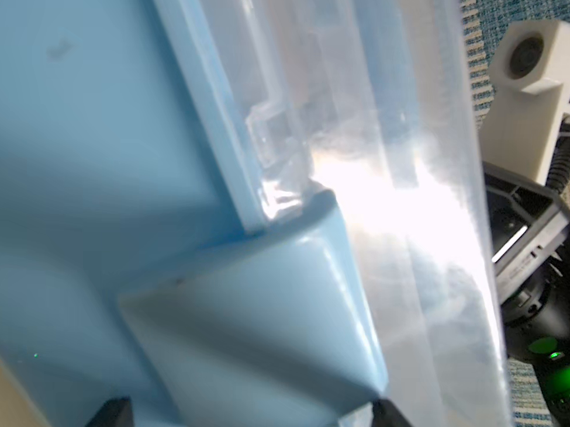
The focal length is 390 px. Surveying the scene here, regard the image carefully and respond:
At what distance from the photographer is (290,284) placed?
0.256 ft

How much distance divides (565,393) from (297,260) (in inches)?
9.41

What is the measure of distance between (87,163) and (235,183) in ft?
0.091

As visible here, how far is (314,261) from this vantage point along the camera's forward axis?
3.06 inches

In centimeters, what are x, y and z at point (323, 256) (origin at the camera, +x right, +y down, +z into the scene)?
(0.7, 0.8, 7.8)

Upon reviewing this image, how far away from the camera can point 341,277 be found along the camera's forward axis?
0.081 meters

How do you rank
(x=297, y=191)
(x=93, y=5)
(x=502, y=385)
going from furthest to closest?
(x=502, y=385) → (x=297, y=191) → (x=93, y=5)

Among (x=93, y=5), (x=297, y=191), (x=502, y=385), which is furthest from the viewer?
(x=502, y=385)

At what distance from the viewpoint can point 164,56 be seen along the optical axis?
0.215 ft

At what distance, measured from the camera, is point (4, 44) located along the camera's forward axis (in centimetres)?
6.0

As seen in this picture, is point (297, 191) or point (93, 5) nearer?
point (93, 5)

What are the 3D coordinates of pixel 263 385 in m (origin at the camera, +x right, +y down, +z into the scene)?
(-0.005, 0.035, 0.087)

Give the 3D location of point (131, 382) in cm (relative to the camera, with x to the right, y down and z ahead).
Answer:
(-3.5, 3.6, 8.8)

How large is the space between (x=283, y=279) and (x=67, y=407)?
59mm

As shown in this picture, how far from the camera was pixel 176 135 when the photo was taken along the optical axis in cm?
7.1

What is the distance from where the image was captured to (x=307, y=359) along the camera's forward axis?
0.280ft

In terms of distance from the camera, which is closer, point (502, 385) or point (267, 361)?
point (267, 361)

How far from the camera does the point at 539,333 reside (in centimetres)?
24.3

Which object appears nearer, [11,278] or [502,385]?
[11,278]

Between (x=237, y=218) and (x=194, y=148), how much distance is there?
0.051 ft

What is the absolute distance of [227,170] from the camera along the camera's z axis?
0.074 meters

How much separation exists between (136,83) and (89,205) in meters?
0.024

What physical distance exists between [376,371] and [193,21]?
0.255ft
